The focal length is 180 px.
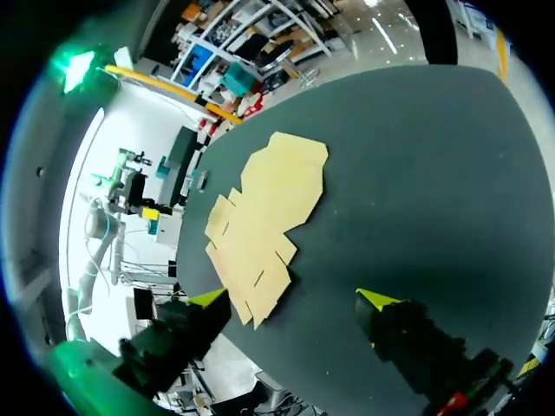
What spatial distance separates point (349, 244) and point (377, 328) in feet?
0.60

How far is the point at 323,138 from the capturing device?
1.057ft

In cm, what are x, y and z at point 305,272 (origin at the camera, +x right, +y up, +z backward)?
(2.5, -8.1, -28.7)

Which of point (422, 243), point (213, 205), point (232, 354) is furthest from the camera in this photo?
point (232, 354)

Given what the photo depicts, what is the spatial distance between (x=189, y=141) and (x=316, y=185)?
1451mm

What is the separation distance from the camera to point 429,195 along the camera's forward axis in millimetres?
184

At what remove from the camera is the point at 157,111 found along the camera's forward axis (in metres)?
2.20

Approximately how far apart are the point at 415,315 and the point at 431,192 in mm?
194

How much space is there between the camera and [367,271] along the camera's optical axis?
0.22m

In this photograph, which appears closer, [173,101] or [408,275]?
[408,275]

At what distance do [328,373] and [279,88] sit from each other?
9.025 feet

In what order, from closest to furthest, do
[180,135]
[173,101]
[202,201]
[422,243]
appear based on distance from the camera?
[422,243] → [202,201] → [180,135] → [173,101]

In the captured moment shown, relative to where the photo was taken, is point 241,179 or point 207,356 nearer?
point 241,179

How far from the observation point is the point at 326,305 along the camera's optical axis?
0.25 meters

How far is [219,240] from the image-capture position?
0.48m

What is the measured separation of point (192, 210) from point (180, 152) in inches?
33.87

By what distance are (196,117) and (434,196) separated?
4.03 meters

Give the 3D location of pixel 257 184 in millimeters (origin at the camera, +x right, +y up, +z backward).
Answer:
(-79, 91, -421)

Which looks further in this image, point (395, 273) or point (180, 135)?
point (180, 135)

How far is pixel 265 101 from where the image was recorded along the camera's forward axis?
6.912 feet

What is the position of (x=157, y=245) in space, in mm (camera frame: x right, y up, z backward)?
(-2267, -394, -2482)

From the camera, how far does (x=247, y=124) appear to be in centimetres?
56.1

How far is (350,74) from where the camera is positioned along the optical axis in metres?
1.26
